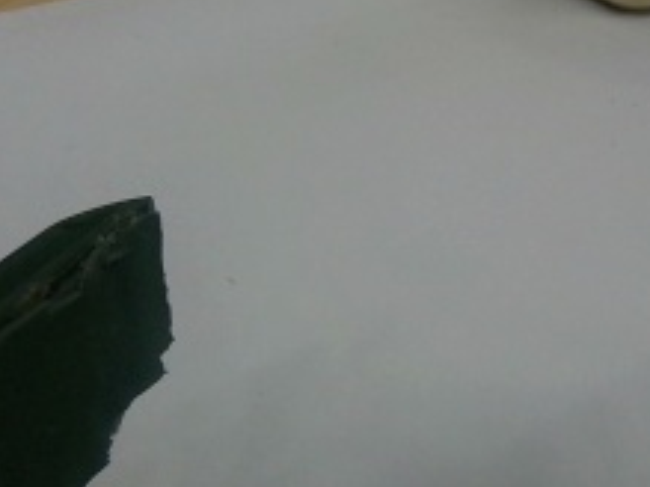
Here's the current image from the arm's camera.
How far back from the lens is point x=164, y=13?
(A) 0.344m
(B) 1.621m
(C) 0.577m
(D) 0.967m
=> A
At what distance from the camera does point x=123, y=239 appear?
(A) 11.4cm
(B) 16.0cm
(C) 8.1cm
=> C
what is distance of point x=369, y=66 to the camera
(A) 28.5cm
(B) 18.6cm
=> A
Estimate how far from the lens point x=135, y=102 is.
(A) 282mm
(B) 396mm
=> A
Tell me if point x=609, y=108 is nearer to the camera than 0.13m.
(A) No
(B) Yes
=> A
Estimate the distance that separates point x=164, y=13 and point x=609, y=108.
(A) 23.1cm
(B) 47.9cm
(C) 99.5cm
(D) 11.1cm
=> A
